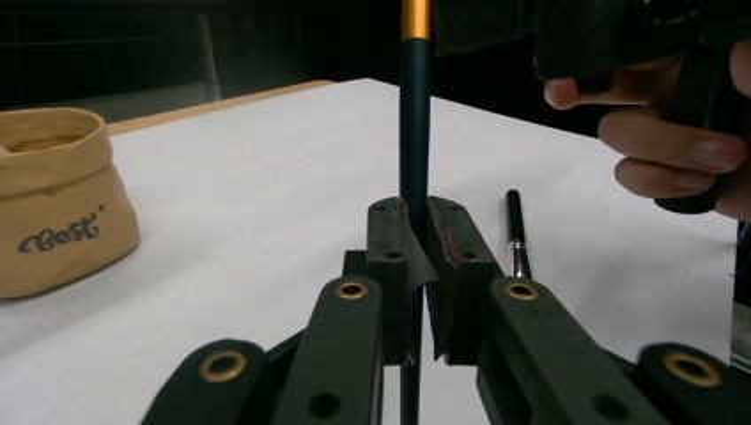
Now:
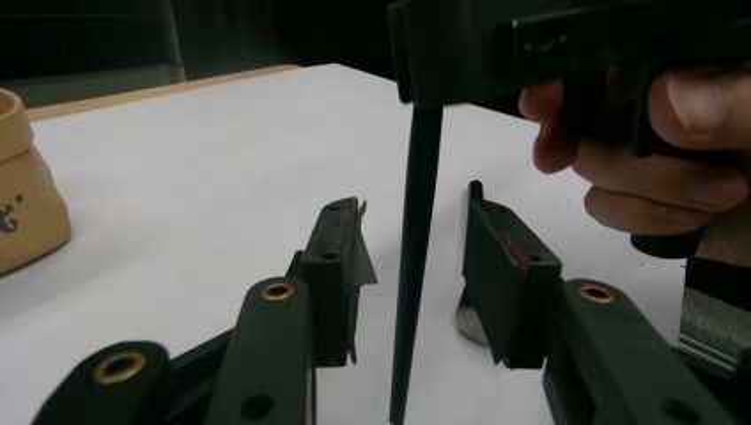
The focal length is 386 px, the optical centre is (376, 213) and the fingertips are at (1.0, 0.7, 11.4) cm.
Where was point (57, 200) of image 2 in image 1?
[129, 210]
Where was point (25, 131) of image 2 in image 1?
[107, 149]
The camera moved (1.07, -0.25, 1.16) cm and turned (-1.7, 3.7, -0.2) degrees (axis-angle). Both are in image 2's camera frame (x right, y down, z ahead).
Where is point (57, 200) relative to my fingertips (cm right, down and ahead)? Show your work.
In image 1: (129, 210)
Lens distortion: small
With the camera's turn undone = (129, 210) rotated by (1.7, -3.7, 0.2) degrees = (92, 197)
Disparity in x = 92 − 57 = 35 px
Pixels from centre = 92 − 376 = -284 px
Depth = (focal length × move right − pixels from centre × move ahead) / disparity = (386 × 1.07 − (-284) × 1.16) / 35 = (413.02 − (-329.44)) / 35 = 742.46 / 35 = 21.2 cm
Right of the camera ≈ -17.7 cm
Down from the camera ≈ -0.7 cm
From the fingertips = (right, down, depth) − fingertips = (-17.7, -0.7, 21.2) − (1.0, 0.7, 11.4) = (-18.7, -1.4, 9.8) cm
Would the fingertips close on that exact spot? no
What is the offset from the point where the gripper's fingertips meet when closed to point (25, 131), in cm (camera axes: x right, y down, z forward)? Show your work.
In image 1: (107, 149)
Lens distortion: small
With the camera's turn undone = (107, 149) rotated by (1.7, -3.7, 0.2) degrees = (67, 133)
Disparity in x = 67 − 25 = 42 px
Pixels from centre = 67 − 376 = -309 px
Depth = (focal length × move right − pixels from centre × move ahead) / disparity = (386 × 1.07 − (-309) × 1.16) / 42 = (413.02 − (-358.44)) / 42 = 771.46 / 42 = 18.4 cm
Right of the camera ≈ -16.9 cm
Down from the camera ≈ -3.9 cm
From the fingertips = (right, down, depth) − fingertips = (-16.9, -3.9, 18.4) − (1.0, 0.7, 11.4) = (-17.9, -4.6, 7.0) cm
Would the fingertips close on that exact spot? no
